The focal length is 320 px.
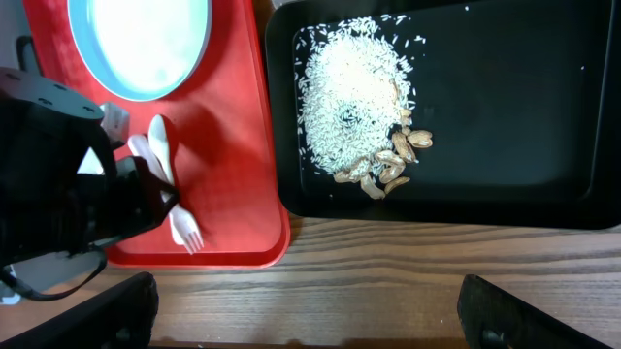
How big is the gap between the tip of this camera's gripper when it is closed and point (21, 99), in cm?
18.1

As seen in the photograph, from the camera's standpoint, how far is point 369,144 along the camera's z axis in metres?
0.296

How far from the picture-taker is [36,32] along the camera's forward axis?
38.5cm

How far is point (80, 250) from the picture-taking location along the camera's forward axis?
242 mm

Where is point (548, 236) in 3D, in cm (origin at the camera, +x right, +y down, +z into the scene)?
(20.8, 5.4, 26.9)

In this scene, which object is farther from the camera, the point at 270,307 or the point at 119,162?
the point at 270,307

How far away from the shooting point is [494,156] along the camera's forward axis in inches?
10.53

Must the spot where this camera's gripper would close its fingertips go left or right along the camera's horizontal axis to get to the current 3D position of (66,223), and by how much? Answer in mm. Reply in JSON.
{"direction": "left", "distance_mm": 170}

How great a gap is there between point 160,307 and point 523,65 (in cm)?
50.2

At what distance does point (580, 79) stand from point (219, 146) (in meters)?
0.329

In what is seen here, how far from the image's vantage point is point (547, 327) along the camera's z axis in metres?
0.063

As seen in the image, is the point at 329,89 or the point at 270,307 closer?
the point at 329,89

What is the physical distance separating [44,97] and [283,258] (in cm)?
25.7

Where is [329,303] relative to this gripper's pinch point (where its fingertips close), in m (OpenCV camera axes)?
(0.025, 0.110, 0.255)

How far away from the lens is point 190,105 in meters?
0.350

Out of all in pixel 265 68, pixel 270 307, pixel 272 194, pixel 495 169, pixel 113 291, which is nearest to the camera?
pixel 113 291

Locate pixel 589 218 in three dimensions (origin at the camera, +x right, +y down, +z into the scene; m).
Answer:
(0.216, 0.034, 0.239)

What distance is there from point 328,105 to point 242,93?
0.095m

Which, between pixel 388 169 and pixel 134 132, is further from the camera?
pixel 134 132

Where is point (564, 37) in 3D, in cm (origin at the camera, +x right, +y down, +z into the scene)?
(19.5, -10.4, 23.7)

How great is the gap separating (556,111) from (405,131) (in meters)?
0.116

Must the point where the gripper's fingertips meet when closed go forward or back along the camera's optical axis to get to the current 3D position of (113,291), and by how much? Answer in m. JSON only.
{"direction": "back", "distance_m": 0.018}

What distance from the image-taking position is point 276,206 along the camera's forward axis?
343 mm

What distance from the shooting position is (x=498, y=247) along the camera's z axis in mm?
284

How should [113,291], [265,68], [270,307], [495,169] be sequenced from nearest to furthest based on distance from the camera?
[113,291] < [495,169] < [265,68] < [270,307]

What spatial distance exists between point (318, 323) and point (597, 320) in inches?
10.16

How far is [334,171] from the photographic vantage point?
1.025ft
